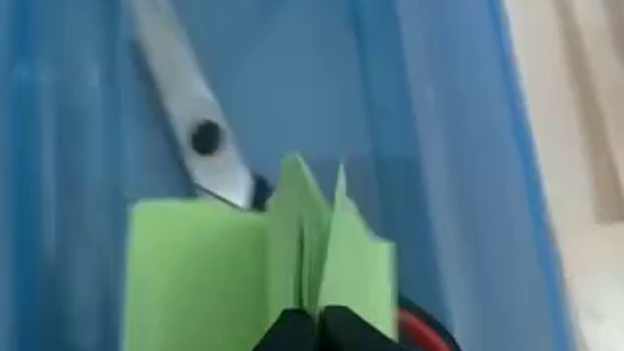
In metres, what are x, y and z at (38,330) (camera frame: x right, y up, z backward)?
(-0.070, -0.039, -0.153)

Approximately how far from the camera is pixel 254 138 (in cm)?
19.7

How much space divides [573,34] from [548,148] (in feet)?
0.177

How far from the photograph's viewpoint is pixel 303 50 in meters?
0.213

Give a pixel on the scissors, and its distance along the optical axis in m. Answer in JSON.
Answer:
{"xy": [181, 85], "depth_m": 0.188}

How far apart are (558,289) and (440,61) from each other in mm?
87

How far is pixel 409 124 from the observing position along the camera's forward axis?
0.218m

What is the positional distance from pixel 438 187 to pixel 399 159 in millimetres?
16

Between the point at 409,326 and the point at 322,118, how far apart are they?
0.232 feet

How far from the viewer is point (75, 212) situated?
167mm

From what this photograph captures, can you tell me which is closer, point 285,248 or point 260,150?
point 285,248

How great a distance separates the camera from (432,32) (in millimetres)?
228

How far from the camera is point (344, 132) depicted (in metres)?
0.209

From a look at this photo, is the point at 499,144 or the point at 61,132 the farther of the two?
the point at 499,144

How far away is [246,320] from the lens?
126 millimetres

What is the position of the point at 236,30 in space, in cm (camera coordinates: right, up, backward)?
(-2.5, 4.6, -20.6)

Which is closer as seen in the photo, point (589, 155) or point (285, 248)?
point (285, 248)

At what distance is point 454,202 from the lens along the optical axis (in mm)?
212
